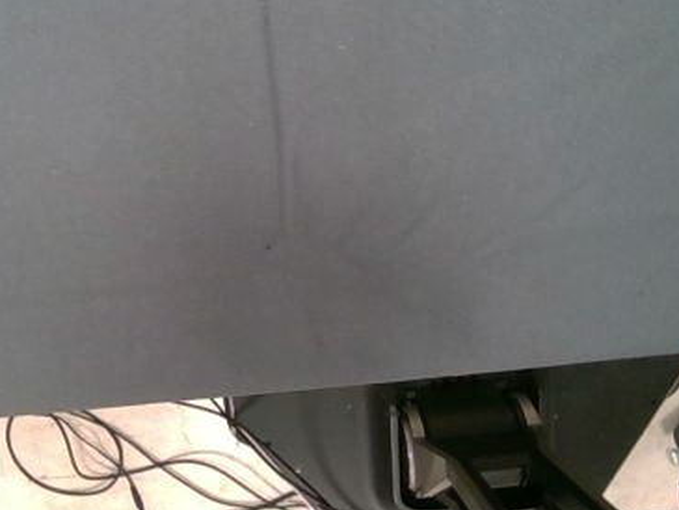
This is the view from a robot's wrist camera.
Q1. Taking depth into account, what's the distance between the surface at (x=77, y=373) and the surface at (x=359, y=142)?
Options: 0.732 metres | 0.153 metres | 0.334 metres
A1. 0.153 metres

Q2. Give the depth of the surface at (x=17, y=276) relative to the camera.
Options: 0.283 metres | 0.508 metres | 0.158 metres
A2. 0.283 metres

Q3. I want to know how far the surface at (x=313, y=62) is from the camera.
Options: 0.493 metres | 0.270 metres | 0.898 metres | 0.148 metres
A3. 0.270 metres

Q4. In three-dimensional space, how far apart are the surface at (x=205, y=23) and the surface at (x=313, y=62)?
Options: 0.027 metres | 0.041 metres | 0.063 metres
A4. 0.041 metres

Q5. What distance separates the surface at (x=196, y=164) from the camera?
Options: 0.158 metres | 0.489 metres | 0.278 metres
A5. 0.278 metres

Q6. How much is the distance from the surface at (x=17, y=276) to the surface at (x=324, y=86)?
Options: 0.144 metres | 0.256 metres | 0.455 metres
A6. 0.144 metres

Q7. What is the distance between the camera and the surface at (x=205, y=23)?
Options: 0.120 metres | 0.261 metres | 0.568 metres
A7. 0.261 metres

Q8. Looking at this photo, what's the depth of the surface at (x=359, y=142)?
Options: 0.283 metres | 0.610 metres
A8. 0.283 metres

